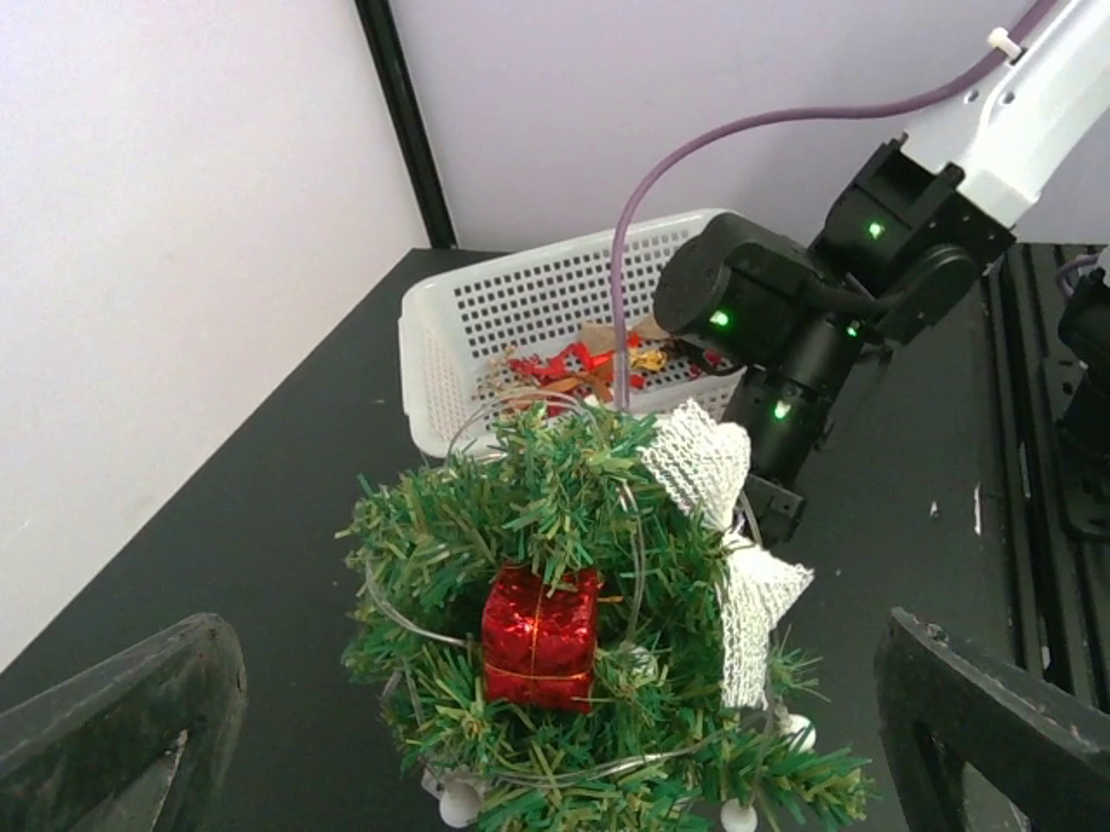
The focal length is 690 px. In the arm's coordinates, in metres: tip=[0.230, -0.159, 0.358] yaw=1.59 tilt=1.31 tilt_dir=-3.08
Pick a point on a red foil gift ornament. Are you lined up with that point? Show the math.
Red foil gift ornament: at (538, 631)
Where the gripper would land if it went straight down: below the image
Offset right in the image ~ -0.025 m
Offset up in the image ~ 0.066 m
Image right, in the arm's axes = (cos(yaw), sin(yaw)) = (cos(1.59), sin(1.59)) = (-0.019, 1.000)
Image up, in the arm's axes = (-sin(yaw), cos(yaw)) = (-1.000, -0.019)
Move = offset right * image right + offset up * image up = -0.025 * (-0.019, 1.000) + 0.066 * (-1.000, -0.019) = (-0.066, -0.026) m
New position = tip + move = (0.230, -0.159) + (-0.066, -0.026) = (0.164, -0.185) m
Distance to move = sqrt((-0.066)**2 + (-0.026)**2) = 0.071 m
Lined up (within 0.02 m)? 0.071 >= 0.02, so no
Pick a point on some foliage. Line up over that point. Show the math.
Foliage: at (541, 507)
Where the gripper would land if it went straight down: below the image
Offset right in the image ~ -0.016 m
Offset up in the image ~ 0.082 m
Image right, in the arm's axes = (cos(yaw), sin(yaw)) = (cos(1.59), sin(1.59)) = (-0.019, 1.000)
Image up, in the arm's axes = (-sin(yaw), cos(yaw)) = (-1.000, -0.019)
Move = offset right * image right + offset up * image up = -0.016 * (-0.019, 1.000) + 0.082 * (-1.000, -0.019) = (-0.082, -0.018) m
New position = tip + move = (0.230, -0.159) + (-0.082, -0.018) = (0.148, -0.177) m
Distance to move = sqrt((-0.082)**2 + (-0.018)**2) = 0.084 m
Lined up before moving (within 0.02 m)? 0.084 >= 0.02, so no
